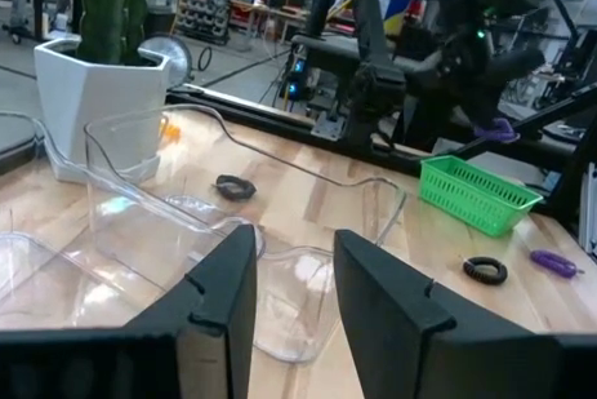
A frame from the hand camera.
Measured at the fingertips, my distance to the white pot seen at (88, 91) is 0.374 m.
